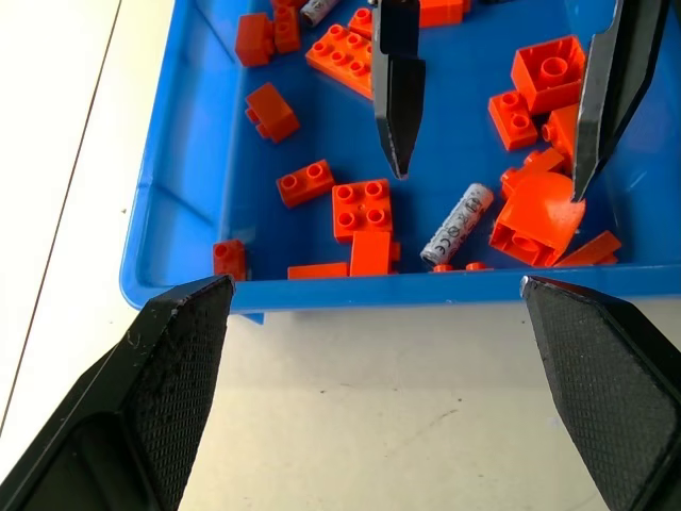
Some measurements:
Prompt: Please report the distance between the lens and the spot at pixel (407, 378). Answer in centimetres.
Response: 19.1

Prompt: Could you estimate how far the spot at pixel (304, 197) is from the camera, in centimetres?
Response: 22.3

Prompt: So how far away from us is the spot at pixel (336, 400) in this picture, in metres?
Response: 0.193

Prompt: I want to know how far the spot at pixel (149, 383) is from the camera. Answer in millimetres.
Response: 61

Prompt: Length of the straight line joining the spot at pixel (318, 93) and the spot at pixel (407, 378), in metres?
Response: 0.169

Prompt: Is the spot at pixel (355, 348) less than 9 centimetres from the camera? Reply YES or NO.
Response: NO

